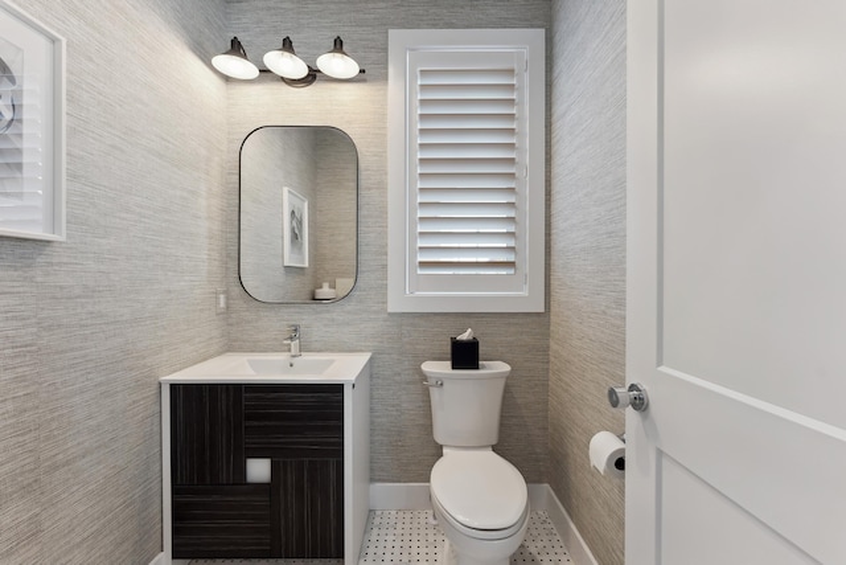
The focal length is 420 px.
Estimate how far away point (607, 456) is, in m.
1.04
